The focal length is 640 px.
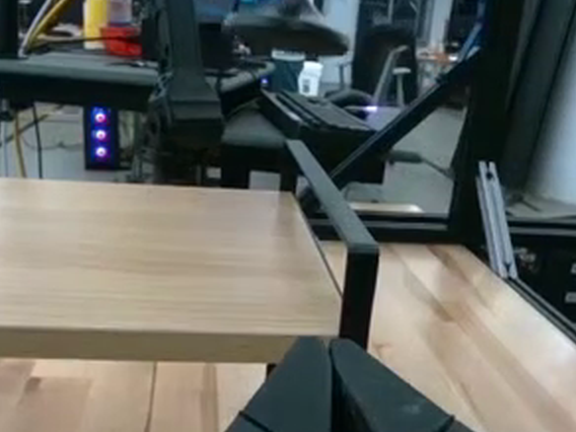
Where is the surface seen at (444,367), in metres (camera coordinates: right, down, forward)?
(0.098, 0.096, 0.398)

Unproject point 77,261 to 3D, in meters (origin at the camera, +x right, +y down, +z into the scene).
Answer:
(-0.086, 0.019, 0.259)

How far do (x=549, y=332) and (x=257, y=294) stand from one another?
0.947 ft

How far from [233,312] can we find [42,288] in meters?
0.072

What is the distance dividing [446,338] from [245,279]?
226mm

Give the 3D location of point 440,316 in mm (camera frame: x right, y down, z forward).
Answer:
(110, 73, 458)

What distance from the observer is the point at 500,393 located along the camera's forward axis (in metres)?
0.376

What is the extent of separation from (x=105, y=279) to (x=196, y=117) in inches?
16.93

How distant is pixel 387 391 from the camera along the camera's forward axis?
82 millimetres

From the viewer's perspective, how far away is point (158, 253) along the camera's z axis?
0.904 ft

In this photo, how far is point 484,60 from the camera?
26.52 inches

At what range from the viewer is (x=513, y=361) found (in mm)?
409

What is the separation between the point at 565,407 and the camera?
368 mm

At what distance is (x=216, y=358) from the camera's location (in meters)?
0.207

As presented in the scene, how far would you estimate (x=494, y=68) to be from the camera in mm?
676

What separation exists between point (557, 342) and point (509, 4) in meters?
0.375

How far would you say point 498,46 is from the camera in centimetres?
67.1
